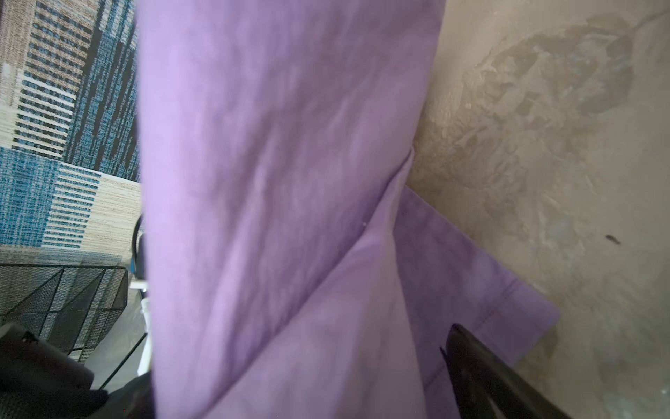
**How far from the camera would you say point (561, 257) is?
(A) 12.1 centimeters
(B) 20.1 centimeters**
(A)

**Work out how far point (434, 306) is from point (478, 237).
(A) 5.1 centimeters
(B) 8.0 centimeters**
(A)

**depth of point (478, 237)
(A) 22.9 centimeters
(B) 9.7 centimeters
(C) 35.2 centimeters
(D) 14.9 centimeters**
(D)

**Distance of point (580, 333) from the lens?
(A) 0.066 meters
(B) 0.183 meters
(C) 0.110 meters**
(C)

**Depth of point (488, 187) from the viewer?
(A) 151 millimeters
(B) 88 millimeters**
(A)

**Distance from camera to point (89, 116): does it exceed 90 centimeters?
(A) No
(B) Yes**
(A)

